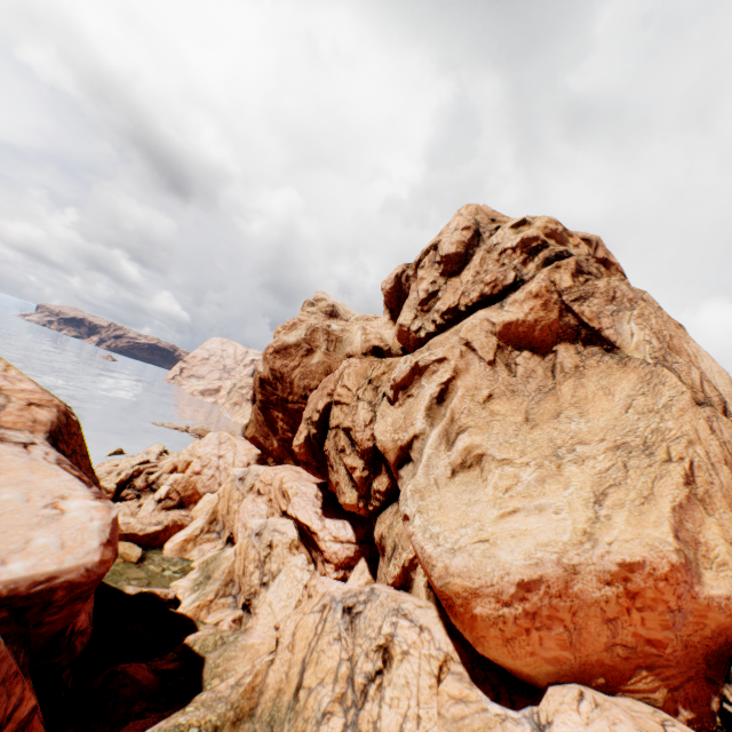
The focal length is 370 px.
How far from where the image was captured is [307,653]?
14.0 m

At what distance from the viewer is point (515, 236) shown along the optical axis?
2119cm

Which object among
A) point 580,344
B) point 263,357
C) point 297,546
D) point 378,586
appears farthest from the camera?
point 263,357

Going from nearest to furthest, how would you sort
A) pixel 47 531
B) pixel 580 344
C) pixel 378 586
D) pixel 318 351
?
pixel 47 531, pixel 378 586, pixel 580 344, pixel 318 351

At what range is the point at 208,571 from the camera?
94.5ft

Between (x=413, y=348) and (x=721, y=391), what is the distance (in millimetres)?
16701

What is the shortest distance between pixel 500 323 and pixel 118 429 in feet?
248

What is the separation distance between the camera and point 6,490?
12523 mm

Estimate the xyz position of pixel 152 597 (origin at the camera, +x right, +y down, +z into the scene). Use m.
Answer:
(-14.84, 16.12, 25.47)

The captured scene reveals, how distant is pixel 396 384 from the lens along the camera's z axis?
59.1 ft

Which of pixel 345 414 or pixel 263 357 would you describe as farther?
pixel 263 357

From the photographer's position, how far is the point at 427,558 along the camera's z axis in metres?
11.7

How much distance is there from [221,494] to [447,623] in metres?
30.8

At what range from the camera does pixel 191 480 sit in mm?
40344

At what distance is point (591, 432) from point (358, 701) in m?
13.0

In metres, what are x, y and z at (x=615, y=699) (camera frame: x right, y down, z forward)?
(7.94, 10.59, 11.62)

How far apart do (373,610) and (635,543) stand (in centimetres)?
948

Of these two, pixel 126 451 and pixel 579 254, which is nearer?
pixel 579 254

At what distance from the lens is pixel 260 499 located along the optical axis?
31.1 metres

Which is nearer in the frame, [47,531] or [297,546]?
[47,531]

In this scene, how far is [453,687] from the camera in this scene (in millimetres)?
11828

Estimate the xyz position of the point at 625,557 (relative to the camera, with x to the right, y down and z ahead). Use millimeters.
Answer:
(7709, 5701, 10891)

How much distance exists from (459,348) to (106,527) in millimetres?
16369
